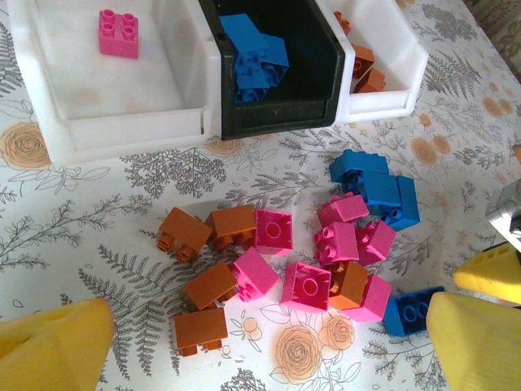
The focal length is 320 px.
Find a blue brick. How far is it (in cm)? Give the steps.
Position in the image: (405, 311)
Endpoints: (410, 293), (420, 331)
Apparent size = sqrt((420 - 410)^2 + (331 - 293)^2) = 39 px
Actual size ≈ 3.2 cm
Depth = focal length * actual size / apparent size = 320 * 3.2 / 39 = 26.3 cm
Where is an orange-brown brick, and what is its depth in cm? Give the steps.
Position in the image: (183, 234)
Endpoints: (162, 224), (201, 248)
Apparent size = sqrt((201 - 162)^2 + (248 - 224)^2) = 46 px
Actual size ≈ 3.1 cm
Depth = focal length * actual size / apparent size = 320 * 3.1 / 46 = 21.6 cm
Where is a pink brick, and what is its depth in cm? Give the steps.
Position in the image: (118, 30)
Endpoints: (98, 33), (137, 33)
Apparent size = 137 - 98 = 39 px
Actual size ≈ 3.2 cm
Depth = focal length * actual size / apparent size = 320 * 3.2 / 39 = 26.3 cm
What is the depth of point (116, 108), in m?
0.265
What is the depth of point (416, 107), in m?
0.429
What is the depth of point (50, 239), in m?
0.213
